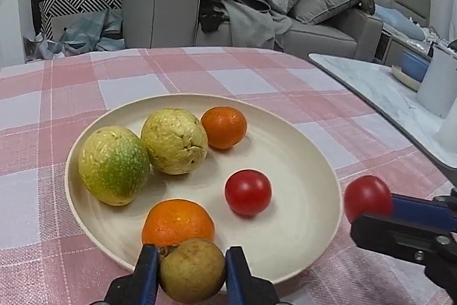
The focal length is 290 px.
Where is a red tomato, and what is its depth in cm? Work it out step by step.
Pixel: (248, 192)
Edge pixels: (240, 170), (257, 214)
Size in the image = sqrt((257 - 240)**2 + (214 - 170)**2) = 47 px
Actual size ~ 3.1 cm
Depth = focal length * actual size / size in the image = 290 * 3.1 / 47 = 19.1 cm
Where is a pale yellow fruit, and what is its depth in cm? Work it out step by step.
Pixel: (174, 140)
Edge pixels: (161, 109), (189, 172)
Size in the image = sqrt((189 - 161)**2 + (172 - 109)**2) = 69 px
Actual size ~ 4.9 cm
Depth = focal length * actual size / size in the image = 290 * 4.9 / 69 = 20.6 cm
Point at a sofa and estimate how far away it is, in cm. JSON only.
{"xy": [161, 5], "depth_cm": 92.1}
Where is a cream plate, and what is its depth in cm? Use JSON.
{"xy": [300, 165], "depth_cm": 23.7}
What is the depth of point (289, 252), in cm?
17.8
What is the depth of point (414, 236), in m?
0.106
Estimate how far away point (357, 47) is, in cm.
141.1
